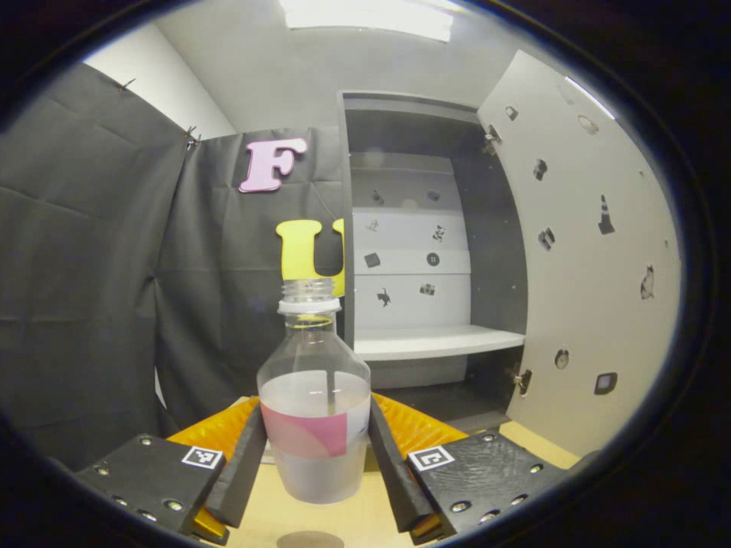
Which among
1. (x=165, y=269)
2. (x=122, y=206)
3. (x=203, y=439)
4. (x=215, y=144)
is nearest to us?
(x=203, y=439)

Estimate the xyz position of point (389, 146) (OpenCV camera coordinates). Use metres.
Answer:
(0.100, -0.473, 0.703)

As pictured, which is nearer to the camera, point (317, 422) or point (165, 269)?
point (317, 422)

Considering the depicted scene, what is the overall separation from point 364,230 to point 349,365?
0.634 m

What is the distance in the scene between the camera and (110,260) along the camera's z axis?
1.617 ft

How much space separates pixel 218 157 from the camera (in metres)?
0.935

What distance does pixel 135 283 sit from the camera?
617mm

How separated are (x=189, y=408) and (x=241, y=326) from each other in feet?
1.849

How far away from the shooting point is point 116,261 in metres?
0.528

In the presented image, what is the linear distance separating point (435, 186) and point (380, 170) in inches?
7.59

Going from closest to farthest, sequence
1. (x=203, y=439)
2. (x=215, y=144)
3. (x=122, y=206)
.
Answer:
(x=203, y=439) → (x=122, y=206) → (x=215, y=144)

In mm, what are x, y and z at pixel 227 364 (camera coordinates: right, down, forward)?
(-516, 404, 767)

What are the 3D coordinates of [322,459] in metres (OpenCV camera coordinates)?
(-0.015, 0.110, 0.091)

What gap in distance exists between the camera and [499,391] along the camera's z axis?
45.1cm

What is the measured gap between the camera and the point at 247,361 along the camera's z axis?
77.9 cm

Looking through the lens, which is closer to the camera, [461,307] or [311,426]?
[311,426]

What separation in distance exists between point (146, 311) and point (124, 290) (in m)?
0.147

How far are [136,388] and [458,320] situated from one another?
1.170 meters

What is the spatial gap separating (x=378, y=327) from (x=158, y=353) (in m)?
0.933

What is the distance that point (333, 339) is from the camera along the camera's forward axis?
0.388 feet

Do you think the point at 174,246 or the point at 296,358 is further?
the point at 174,246

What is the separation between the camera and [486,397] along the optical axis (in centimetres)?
50.4

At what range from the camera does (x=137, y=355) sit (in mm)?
555
